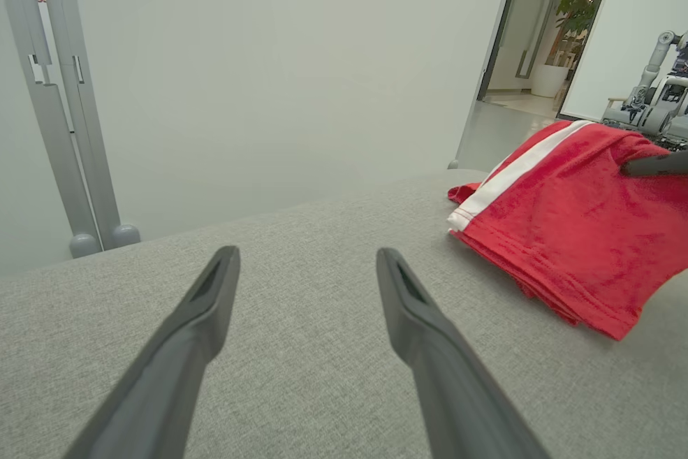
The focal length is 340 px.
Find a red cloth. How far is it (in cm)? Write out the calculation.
Pixel: (593, 232)
Edges: (529, 295), (654, 145)
Apparent size = √((654 − 529)² + (295 − 145)²) = 195 px
Physical size ≈ 14.9 cm
Distance = focal length × physical size / apparent size = 340 × 14.9 / 195 = 26.0 cm
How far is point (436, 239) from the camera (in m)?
0.339
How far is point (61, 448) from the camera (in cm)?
15.0
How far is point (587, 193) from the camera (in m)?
0.263
